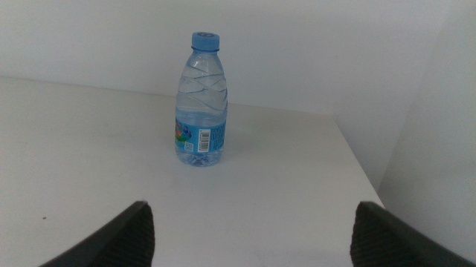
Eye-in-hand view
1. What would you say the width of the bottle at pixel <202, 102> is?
6.4 cm or so.
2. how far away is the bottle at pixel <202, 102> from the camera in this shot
Depth: 41.6 cm.
